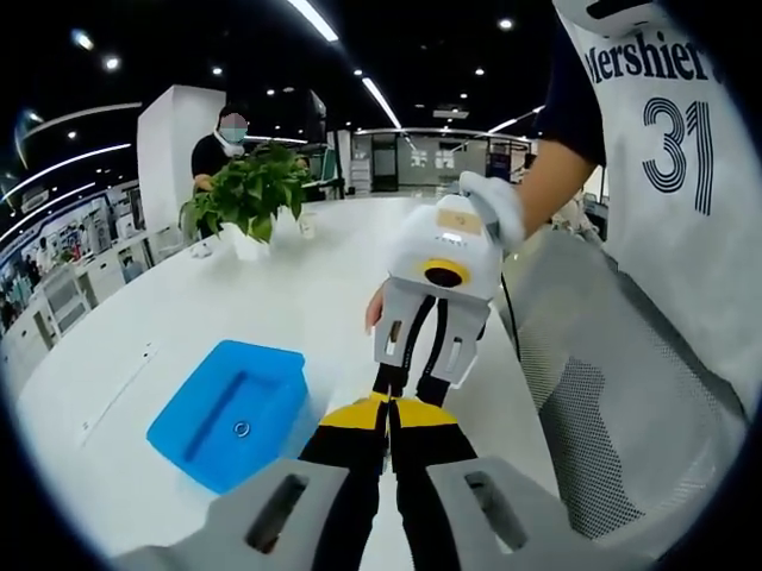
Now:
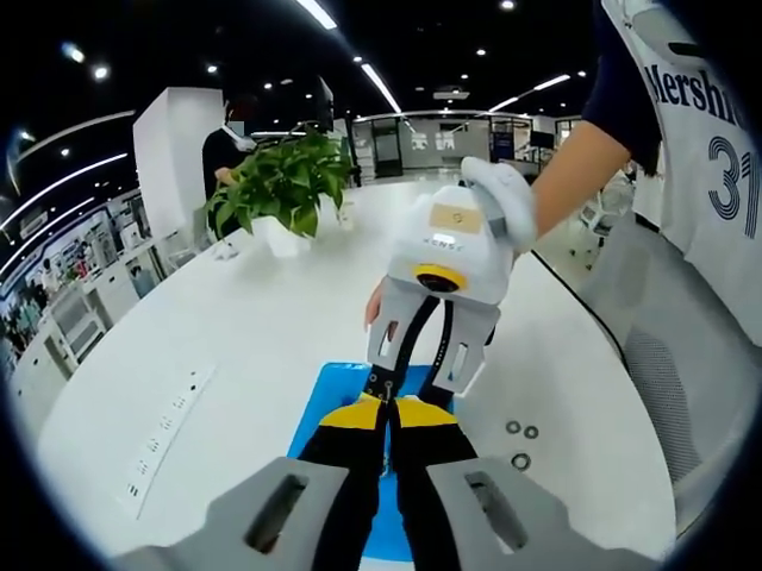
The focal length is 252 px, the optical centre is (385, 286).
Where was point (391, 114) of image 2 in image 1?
[391, 129]
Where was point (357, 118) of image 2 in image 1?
[358, 130]
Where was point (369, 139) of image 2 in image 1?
[369, 153]
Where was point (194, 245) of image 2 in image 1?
[184, 242]
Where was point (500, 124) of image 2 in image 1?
[499, 145]
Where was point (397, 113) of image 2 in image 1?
[397, 128]
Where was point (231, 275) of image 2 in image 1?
[202, 273]
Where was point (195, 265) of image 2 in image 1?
[172, 262]
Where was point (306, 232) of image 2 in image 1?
[263, 239]
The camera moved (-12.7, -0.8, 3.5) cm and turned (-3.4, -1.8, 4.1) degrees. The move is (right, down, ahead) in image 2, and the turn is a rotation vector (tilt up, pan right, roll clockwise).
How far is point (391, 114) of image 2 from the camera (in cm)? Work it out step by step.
Match in image 1: (391, 129)
Lens distortion: too large to triangulate
Estimated depth ≈ 512.8 cm
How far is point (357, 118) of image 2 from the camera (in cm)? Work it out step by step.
Match in image 1: (358, 130)
Lens distortion: too large to triangulate
Estimated depth ≈ 523.9 cm
